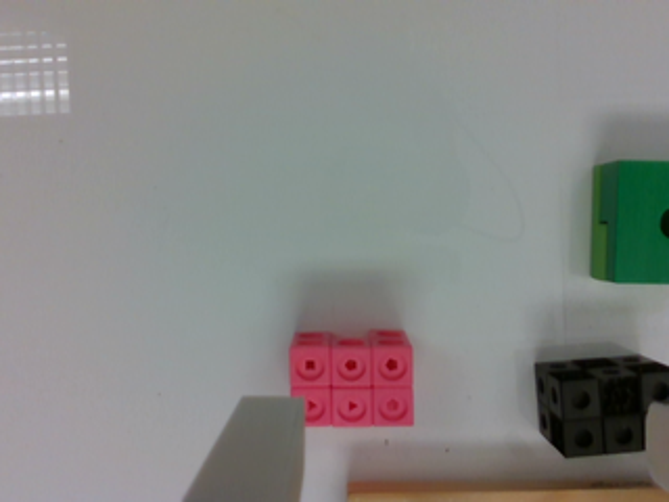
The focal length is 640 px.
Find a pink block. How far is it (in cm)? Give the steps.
Position in the image: (310, 348)
Opposite edges: (291, 359), (329, 359)
Apparent span = 329 - 291 = 38 px
Actual span ≈ 1.8 cm
Depth = focal length · actual span / apparent span = 640 · 1.8 / 38 = 30.3 cm
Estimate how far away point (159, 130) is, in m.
0.33
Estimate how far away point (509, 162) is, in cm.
33.7
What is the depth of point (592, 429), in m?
0.31
